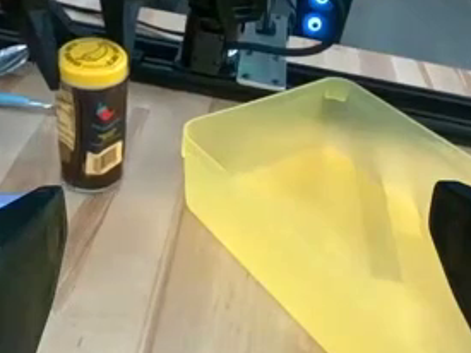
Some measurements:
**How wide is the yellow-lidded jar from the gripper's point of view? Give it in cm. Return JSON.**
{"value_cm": 4.7}

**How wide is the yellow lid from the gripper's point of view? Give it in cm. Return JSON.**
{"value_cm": 4.4}

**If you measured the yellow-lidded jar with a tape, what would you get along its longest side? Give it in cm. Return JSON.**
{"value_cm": 11.3}

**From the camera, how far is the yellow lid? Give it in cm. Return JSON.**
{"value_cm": 37.8}

